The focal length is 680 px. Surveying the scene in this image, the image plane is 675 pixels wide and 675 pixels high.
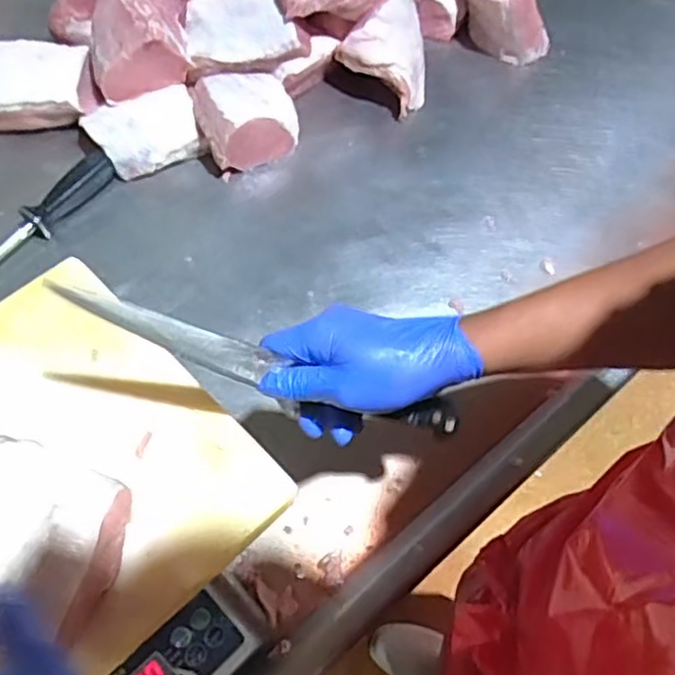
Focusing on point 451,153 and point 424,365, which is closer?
point 424,365

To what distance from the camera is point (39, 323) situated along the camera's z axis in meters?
0.574

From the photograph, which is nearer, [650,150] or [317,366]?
[317,366]

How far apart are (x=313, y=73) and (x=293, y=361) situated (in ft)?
1.929

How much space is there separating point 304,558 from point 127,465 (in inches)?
7.76

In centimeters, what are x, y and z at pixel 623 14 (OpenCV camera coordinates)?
(44.3, -50.0, 106.0)

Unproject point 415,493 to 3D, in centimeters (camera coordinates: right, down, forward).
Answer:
(7.5, 15.0, 66.1)

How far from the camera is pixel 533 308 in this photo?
0.448m

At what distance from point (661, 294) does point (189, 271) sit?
514mm

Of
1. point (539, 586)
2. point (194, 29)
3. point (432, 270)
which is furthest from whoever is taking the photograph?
point (194, 29)

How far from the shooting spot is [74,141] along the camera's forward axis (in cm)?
89.9

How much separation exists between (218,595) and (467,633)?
0.272 metres

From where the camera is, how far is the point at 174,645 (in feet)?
1.729

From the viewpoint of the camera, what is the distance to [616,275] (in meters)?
0.448

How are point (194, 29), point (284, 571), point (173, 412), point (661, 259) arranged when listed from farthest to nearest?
1. point (194, 29)
2. point (284, 571)
3. point (173, 412)
4. point (661, 259)

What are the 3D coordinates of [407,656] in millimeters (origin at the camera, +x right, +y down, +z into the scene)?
(133, 603, 1291)

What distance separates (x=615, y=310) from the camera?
43.6cm

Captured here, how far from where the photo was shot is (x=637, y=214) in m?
0.837

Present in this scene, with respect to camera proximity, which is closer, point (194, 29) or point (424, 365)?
point (424, 365)

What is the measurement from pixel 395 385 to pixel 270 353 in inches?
3.53

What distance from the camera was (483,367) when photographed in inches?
17.50

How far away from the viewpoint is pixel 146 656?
51.7cm

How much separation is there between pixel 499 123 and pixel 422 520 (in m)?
0.566
